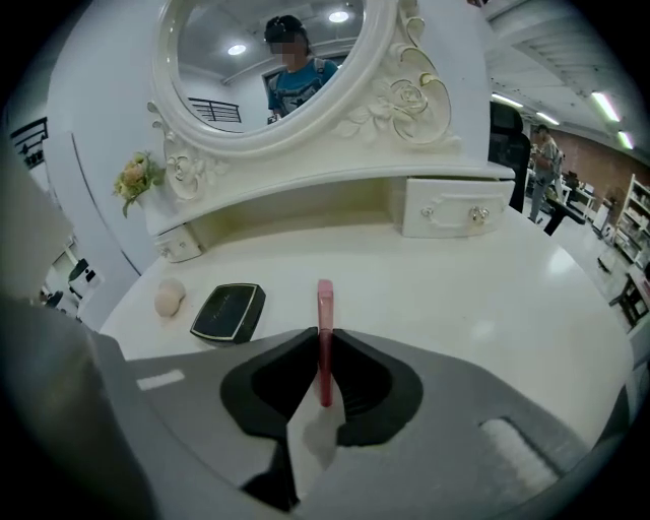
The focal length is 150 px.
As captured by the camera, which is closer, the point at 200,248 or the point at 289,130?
the point at 289,130

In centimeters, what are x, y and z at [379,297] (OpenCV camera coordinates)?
(5.0, 3.7, 13.3)

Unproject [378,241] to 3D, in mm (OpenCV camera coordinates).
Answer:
(72, -20, 197)

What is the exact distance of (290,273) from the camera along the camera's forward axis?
0.599ft

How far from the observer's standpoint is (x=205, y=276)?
21.6 cm

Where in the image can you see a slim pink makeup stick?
[325, 314]

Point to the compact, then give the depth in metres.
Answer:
(229, 312), 0.125 metres

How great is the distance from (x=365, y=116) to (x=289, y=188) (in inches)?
7.23

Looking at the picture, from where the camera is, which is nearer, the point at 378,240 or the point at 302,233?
the point at 378,240

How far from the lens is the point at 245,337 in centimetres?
11.5

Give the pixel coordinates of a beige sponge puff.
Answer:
(168, 297)

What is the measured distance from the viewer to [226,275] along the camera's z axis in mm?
207

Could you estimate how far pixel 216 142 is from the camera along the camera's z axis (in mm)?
232

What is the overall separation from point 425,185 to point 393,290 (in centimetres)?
11.9

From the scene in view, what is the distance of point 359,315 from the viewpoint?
124 millimetres

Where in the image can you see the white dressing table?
(507, 295)

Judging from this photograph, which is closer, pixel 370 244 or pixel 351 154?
pixel 370 244

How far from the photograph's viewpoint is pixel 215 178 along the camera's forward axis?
11.48 inches

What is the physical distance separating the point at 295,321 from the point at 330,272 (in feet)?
0.217

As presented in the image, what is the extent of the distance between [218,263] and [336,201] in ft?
0.799

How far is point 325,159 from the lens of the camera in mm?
251
